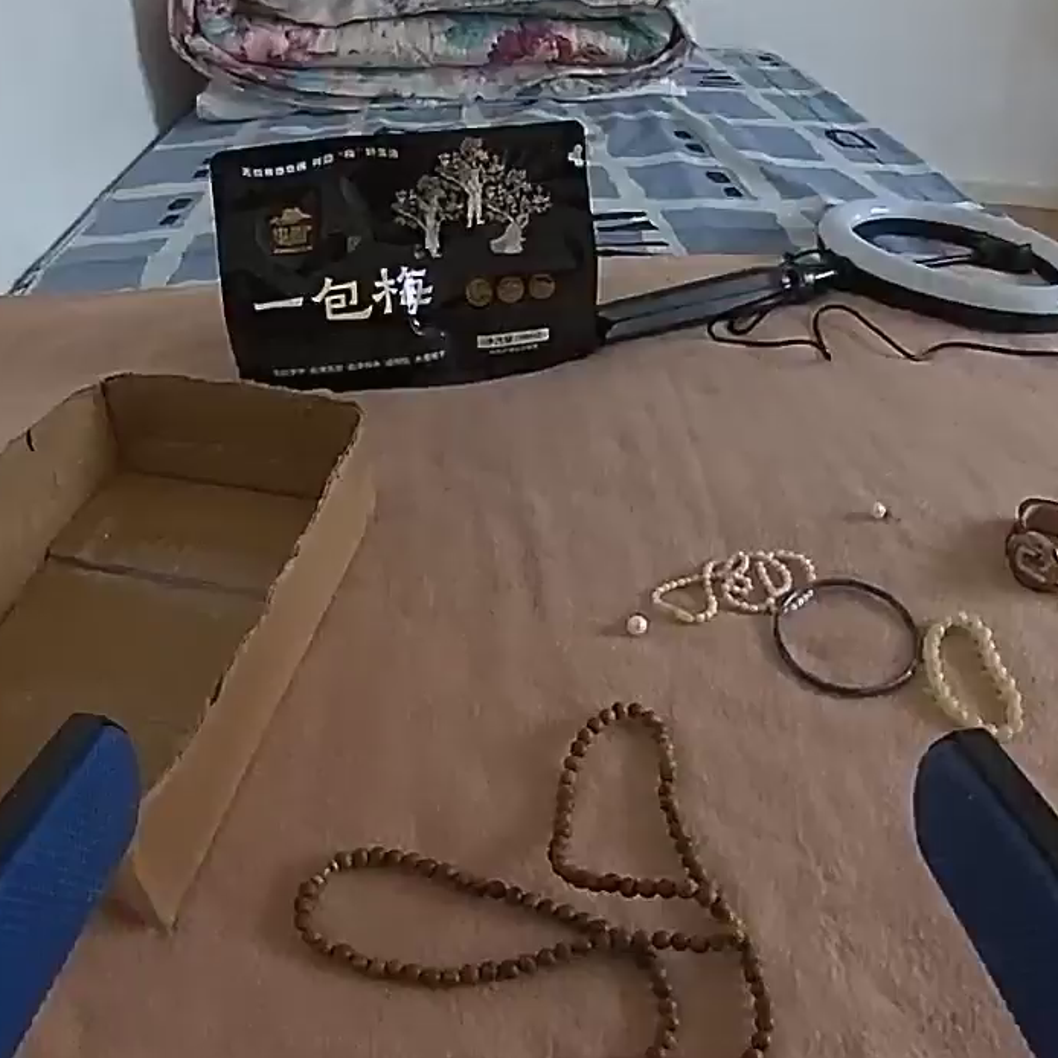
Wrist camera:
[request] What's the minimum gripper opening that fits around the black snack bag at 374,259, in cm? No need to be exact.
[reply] 16 centimeters
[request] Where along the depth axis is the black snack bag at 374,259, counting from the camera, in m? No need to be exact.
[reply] 0.57 meters
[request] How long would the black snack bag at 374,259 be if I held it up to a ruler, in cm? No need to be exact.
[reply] 23 centimeters
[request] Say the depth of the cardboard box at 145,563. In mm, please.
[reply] 441 millimeters
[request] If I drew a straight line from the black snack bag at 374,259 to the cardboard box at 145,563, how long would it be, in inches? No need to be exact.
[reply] 9 inches
